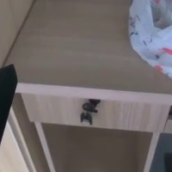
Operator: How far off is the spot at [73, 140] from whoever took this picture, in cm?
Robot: ~103.8 cm
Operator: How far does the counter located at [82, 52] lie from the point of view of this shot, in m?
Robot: ~0.556 m
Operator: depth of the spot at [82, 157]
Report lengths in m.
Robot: ~1.010 m
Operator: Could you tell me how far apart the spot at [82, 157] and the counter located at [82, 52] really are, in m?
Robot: ~0.556 m
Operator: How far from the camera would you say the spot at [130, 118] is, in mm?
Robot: ~566 mm
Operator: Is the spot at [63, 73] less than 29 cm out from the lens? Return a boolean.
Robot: False
